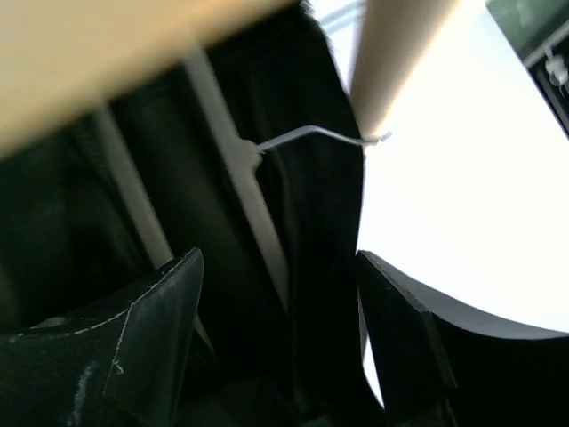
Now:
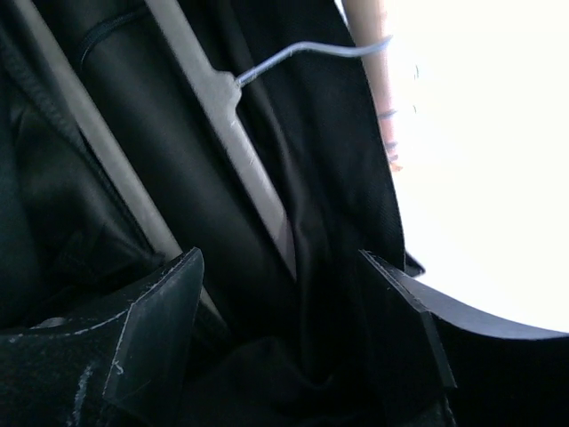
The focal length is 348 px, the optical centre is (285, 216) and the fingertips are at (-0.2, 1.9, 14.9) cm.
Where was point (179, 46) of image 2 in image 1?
[214, 118]
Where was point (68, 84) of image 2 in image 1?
[111, 137]
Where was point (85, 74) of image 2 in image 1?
[129, 131]
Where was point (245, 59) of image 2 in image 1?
[267, 133]
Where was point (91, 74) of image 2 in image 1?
[134, 132]
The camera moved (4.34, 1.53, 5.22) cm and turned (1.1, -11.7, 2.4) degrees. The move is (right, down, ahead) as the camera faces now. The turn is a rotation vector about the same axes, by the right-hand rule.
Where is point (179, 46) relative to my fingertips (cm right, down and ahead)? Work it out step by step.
In image 1: (214, 118)
Lens distortion: small
Without the rotation = (214, 118) rotated by (-1.1, 11.7, -2.4) degrees = (282, 129)
Disparity in x = 282 - 179 = 103 px
Pixels from centre = 282 - 285 = -3 px
Depth = (focal length × move right - pixels from centre × move ahead) / disparity = (348 × 4.34 - (-3) × 5.22) / 103 = (1510.32 - (-15.66)) / 103 = 1525.98 / 103 = 14.8 cm
Right of the camera = (x - centre x) × depth / focal length = (179 - 285) × 14.8 / 348 = -4.5 cm
Down from the camera = (y - centre y) × depth / focal length = (46 - 216) × 14.8 / 348 = -7.2 cm
From the fingertips = (right, down, depth) - fingertips = (-4.5, -7.2, 14.8) - (-0.2, 1.9, 14.9) = (-4.3, -9.1, -0.1) cm
Is that point where the fingertips would close? no
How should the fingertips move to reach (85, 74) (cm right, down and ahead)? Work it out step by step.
In image 1: (129, 131)
Lens distortion: small
Without the rotation = (129, 131) rotated by (-1.1, 11.7, -2.4) degrees = (206, 148)
Disparity in x = 206 - 85 = 121 px
Pixels from centre = 206 - 285 = -79 px
Depth = (focal length × move right - pixels from centre × move ahead) / disparity = (348 × 4.34 - (-79) × 5.22) / 121 = (1510.32 - (-412.38)) / 121 = 1922.7 / 121 = 15.9 cm
Right of the camera ≈ -9.3 cm
Down from the camera ≈ -6.6 cm
From the fingertips = (right, down, depth) - fingertips = (-9.3, -6.6, 15.9) - (-0.2, 1.9, 14.9) = (-9.1, -8.5, 1.0) cm
Is that point where the fingertips would close? no
